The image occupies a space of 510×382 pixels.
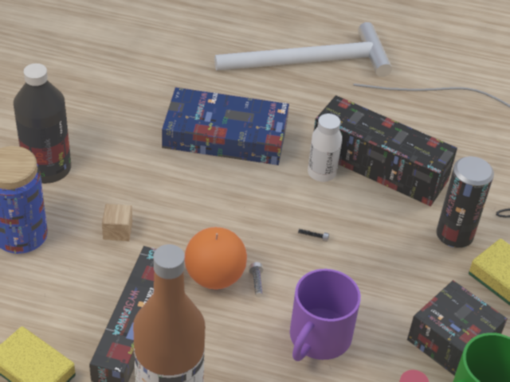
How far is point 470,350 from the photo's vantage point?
4.030 ft

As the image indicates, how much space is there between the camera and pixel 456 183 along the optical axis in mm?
1365

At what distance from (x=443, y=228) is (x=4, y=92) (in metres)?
0.700

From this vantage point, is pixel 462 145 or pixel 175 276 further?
pixel 462 145

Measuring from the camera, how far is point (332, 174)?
1516mm

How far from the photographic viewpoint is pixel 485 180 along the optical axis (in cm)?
135.2

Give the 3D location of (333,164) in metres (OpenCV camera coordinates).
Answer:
(0.113, -0.038, 1.499)

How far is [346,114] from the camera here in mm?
1519

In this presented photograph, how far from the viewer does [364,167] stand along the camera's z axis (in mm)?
1519

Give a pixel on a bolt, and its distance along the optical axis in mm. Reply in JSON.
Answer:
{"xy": [256, 273], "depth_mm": 1377}

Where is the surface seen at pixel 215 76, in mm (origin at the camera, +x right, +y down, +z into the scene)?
(-63, -184, 1669)

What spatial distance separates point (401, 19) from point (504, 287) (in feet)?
1.989

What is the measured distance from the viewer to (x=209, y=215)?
1.462 metres

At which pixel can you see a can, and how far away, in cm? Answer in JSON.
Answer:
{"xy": [464, 201], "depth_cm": 137.4}

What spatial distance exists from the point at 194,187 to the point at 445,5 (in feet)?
2.056

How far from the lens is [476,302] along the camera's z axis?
51.78 inches

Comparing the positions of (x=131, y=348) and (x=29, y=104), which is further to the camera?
(x=29, y=104)

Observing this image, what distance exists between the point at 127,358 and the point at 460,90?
742mm
